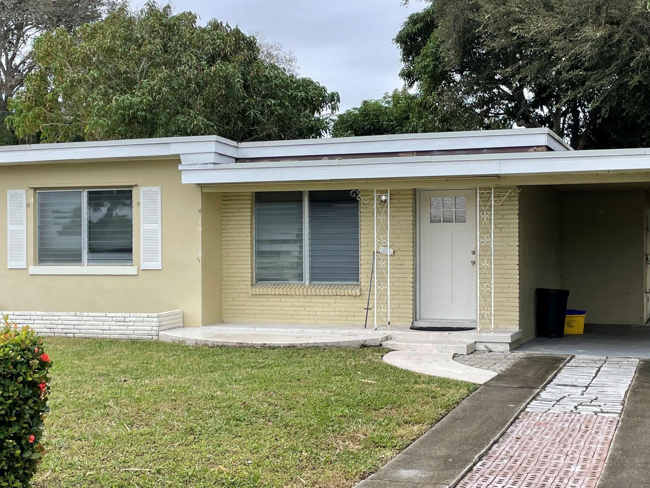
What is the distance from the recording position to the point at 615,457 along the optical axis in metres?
6.09

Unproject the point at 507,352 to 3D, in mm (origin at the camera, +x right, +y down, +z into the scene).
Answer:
(2712, 1604, 11209)

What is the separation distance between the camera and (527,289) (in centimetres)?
1253

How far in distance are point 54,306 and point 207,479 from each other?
956 cm

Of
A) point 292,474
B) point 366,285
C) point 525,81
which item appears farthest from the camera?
point 525,81

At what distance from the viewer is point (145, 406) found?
783 centimetres

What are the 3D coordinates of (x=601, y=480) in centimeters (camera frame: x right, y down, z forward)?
(203, 174, 551)

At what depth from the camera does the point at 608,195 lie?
15.2 metres

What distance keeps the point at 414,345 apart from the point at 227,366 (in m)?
2.99

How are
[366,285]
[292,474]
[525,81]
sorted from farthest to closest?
[525,81] → [366,285] → [292,474]

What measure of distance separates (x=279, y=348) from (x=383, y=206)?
123 inches

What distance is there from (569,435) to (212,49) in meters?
20.1

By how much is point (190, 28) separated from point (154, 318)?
47.0 ft

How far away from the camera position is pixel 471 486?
548 centimetres

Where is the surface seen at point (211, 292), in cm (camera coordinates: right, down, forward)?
(-198, 86, 1349)

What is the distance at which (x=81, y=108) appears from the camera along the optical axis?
85.1 ft

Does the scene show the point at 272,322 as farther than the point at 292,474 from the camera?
Yes

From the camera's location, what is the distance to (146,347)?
38.9 feet

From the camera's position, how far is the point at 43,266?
14267 millimetres

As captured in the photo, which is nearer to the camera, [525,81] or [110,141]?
[110,141]

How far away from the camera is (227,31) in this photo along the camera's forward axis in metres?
25.3

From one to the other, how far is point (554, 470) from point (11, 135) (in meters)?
27.1

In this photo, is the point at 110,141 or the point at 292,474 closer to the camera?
the point at 292,474
